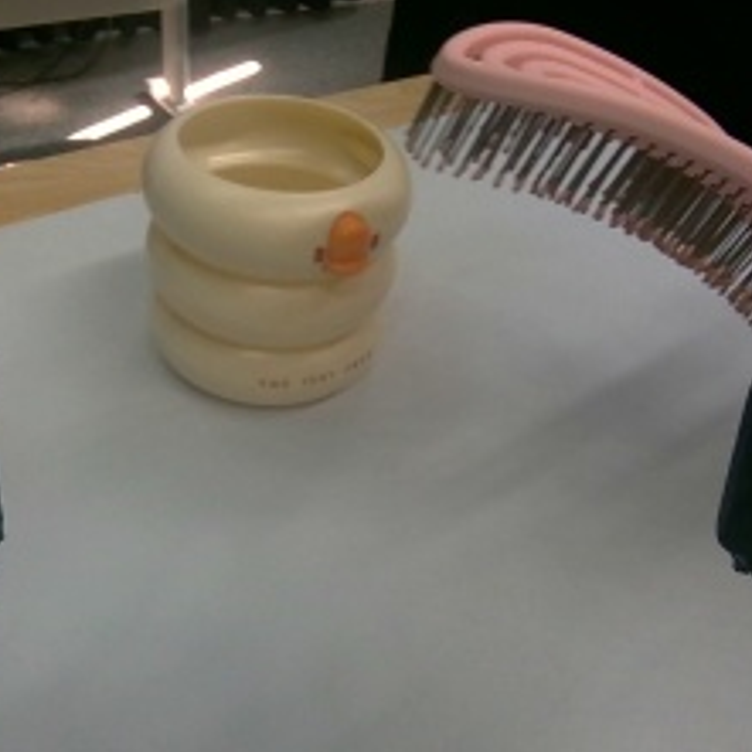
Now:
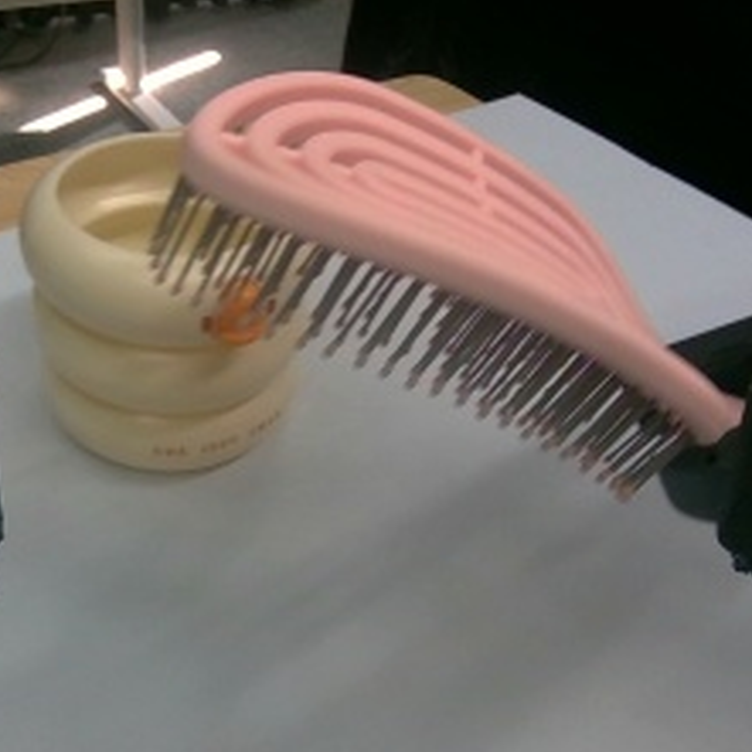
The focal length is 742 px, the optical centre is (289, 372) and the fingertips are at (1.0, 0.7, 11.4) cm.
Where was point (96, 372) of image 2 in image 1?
[210, 307]
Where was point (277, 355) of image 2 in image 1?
[370, 295]
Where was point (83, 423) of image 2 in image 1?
[192, 360]
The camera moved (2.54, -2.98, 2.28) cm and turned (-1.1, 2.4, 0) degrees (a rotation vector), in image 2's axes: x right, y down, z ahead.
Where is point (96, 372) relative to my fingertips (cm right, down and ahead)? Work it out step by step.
In image 1: (210, 307)
Lens distortion: small
Without the rotation = (210, 307) rotated by (1.1, -2.4, 0) degrees = (178, 292)
Disparity in x = 178 - 96 = 82 px
Pixels from centre = 178 - 289 = -111 px
Depth = (focal length · move right - pixels from centre · move ahead) / disparity = (742 · 2.54 - (-111) · 2.28) / 82 = (1884.68 - (-253.08)) / 82 = 2137.76 / 82 = 26.1 cm
Right of the camera = (x - centre x) · depth / focal length = (96 - 289) · 26.1 / 742 = -6.8 cm
Down from the camera = (y - centre y) · depth / focal length = (372 - 372) · 26.1 / 742 = 0.0 cm
Offset = (right, down, depth) - fingertips = (-6.8, 0.0, 26.1) - (1.0, 0.7, 11.4) = (-7.8, -0.7, 14.7) cm
If I closed now, would that point be between the fingertips? no
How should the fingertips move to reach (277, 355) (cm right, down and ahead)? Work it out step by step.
In image 1: (370, 295)
Lens distortion: small
Without the rotation = (370, 295) rotated by (1.1, -2.4, 0) degrees = (339, 281)
Disparity in y = 281 - 355 = -74 px
Pixels from centre = 281 - 372 = -91 px
Depth = (focal length · move down - pixels from centre · move ahead) / disparity = (742 · (-2.98) - (-91) · 2.28) / (-74) = (-2211.16 - (-207.48)) / (-74) = -2003.68 / (-74) = 27.1 cm
Right of the camera = (x - centre x) · depth / focal length = (277 - 289) · 27.1 / 742 = -0.4 cm
Down from the camera = (y - centre y) · depth / focal length = (355 - 372) · 27.1 / 742 = -0.6 cm
Offset = (right, down, depth) - fingertips = (-0.4, -0.6, 27.1) - (1.0, 0.7, 11.4) = (-1.4, -1.3, 15.7) cm
If I closed now, would that point be between the fingertips? no
